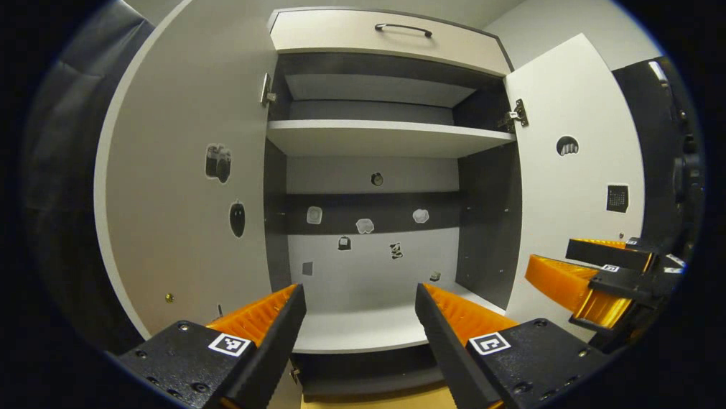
Report the depth value at the spot at (378, 336). (Unit: millimetres) Number only.
427
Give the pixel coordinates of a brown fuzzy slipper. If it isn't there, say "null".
null
How far from the camera would you say the spot at (404, 66) is? (Unit: millimetres) Number only.
367
Is a white bottom shelf in the frame?
Yep.
What's the depth of the shoe cabinet near (389, 39) in this frame? (Unit: millimetres) Number only. If it isn't there, say "null".
314
